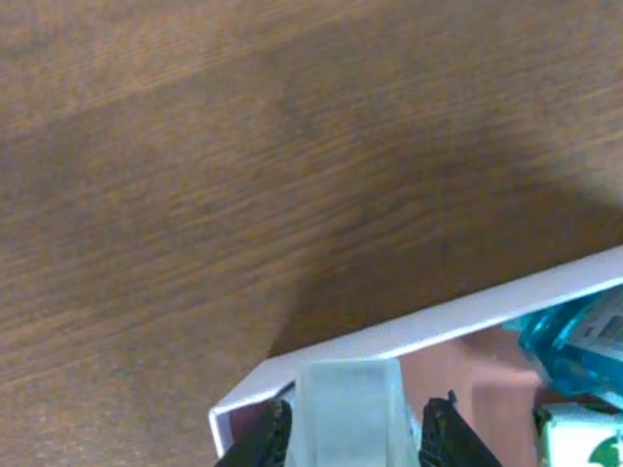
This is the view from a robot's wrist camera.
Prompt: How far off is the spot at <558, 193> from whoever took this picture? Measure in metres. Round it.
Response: In this image, the depth of the spot at <558, 193> is roughly 0.24 m.

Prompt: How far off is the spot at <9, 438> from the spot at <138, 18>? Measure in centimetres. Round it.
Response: The spot at <138, 18> and the spot at <9, 438> are 20 cm apart.

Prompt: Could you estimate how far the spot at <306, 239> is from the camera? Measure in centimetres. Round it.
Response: The spot at <306, 239> lies at roughly 25 cm from the camera.

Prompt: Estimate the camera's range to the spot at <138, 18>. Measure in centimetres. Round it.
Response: From the lens, the spot at <138, 18> is about 26 cm away.

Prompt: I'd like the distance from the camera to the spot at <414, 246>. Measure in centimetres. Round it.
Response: Seen from the camera, the spot at <414, 246> lies at a depth of 24 cm.

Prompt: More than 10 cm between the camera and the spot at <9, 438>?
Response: Yes

